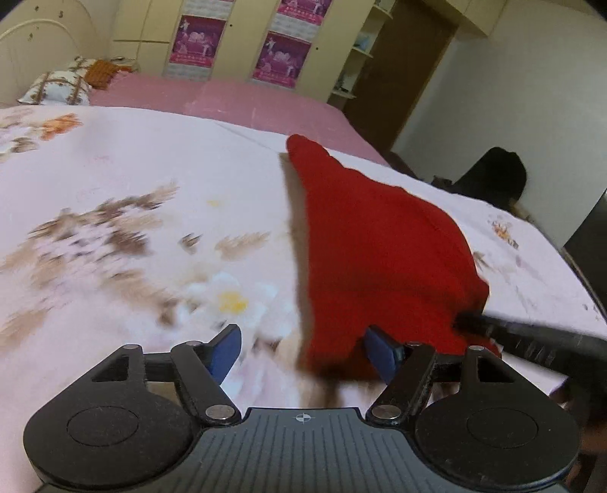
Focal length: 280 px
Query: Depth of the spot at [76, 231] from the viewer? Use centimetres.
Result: 15.0 centimetres
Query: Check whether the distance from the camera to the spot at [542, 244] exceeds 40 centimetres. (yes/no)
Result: yes
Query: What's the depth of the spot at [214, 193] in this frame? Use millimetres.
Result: 236 millimetres
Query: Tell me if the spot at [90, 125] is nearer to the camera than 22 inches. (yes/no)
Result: yes
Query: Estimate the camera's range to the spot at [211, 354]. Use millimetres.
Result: 100 millimetres
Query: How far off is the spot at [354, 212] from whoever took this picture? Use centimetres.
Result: 24.6 centimetres
